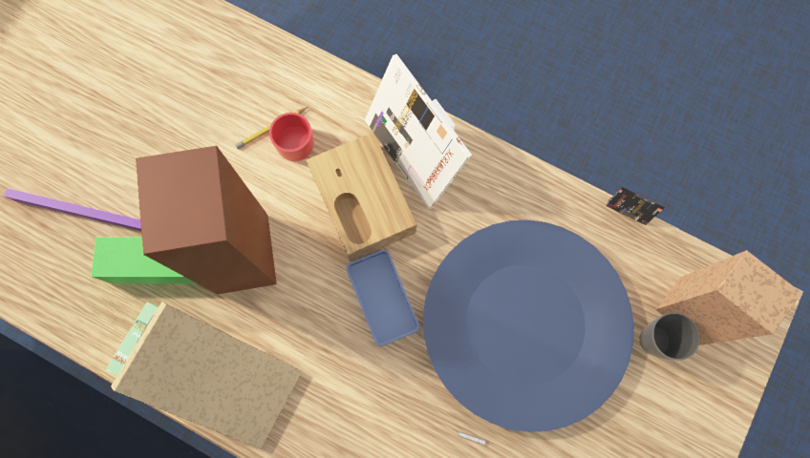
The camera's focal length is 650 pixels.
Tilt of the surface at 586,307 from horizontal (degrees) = 17
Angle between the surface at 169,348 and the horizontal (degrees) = 37
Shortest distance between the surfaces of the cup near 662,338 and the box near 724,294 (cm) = 0.5
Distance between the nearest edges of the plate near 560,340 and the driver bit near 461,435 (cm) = 2.7
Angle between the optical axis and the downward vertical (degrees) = 14
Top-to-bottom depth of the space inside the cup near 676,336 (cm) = 6.1
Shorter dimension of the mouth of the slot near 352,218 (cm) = 3.0
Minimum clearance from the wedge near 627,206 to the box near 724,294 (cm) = 7.7
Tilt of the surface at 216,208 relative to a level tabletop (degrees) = 0
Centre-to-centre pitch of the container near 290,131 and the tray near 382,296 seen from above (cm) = 23.4
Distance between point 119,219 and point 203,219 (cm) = 28.6
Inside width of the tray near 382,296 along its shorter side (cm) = 5.1
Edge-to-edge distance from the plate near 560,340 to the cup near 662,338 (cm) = 1.0
